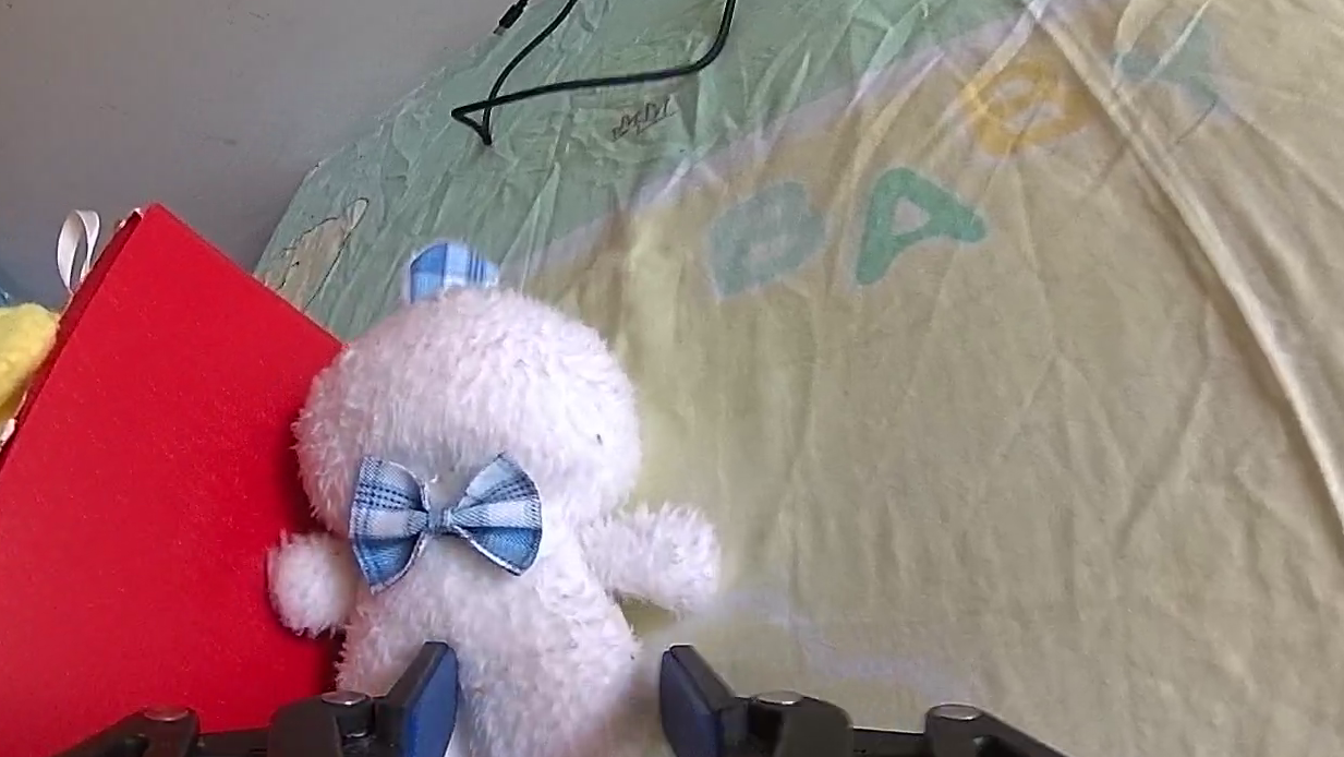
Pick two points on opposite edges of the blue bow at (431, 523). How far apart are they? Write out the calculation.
True span ~ 3.4 cm
Edges: (349, 524), (541, 522)
Span in the image = sqrt((541 - 349)**2 + (524 - 522)**2) = 192 px
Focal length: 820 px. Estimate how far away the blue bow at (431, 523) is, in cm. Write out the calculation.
Depth = focal length * true span / span in the image = 820 * 3.4 / 192 = 14.5 cm
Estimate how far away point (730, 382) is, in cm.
19.9
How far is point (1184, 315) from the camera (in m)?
0.122
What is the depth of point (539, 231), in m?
0.309
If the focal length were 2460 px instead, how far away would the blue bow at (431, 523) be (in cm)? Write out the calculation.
Depth = focal length * true span / span in the image = 2460 * 3.4 / 192 = 43.6 cm
